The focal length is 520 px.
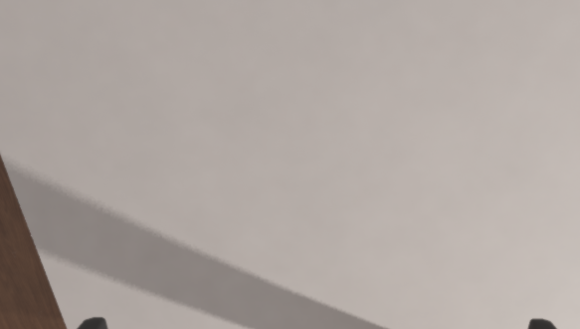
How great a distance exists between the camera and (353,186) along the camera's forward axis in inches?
16.99

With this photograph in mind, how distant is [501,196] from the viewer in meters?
0.41

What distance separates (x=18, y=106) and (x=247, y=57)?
7.82 inches

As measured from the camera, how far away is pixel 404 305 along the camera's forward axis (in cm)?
50.4

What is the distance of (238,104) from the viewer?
1.322 ft

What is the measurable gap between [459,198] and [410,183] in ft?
0.14

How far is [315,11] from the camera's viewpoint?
352mm

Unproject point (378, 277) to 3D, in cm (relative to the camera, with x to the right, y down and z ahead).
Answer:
(8.4, 10.7, 48.7)

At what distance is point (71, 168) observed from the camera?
46.6 cm

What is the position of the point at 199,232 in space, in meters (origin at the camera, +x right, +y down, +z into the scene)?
(-0.083, 0.063, 0.488)

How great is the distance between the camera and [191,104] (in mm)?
409

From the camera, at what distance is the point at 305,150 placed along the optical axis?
418 mm

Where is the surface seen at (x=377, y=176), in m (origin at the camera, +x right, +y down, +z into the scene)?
(0.072, 0.010, 0.422)

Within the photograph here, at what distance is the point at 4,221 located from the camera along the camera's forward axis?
1.71 meters
